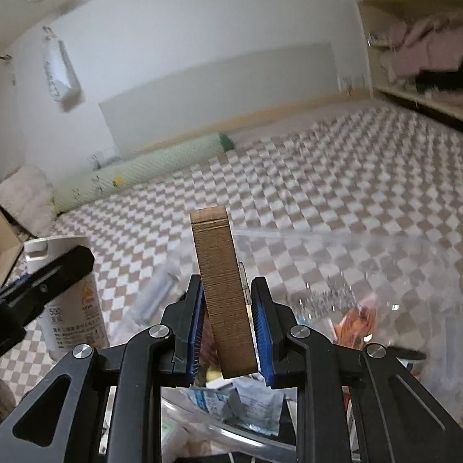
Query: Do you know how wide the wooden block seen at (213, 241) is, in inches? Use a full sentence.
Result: The width of the wooden block seen at (213, 241) is 0.6 in.
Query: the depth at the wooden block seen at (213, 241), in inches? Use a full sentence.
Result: From where the picture was taken, the wooden block seen at (213, 241) is about 3.8 in away.
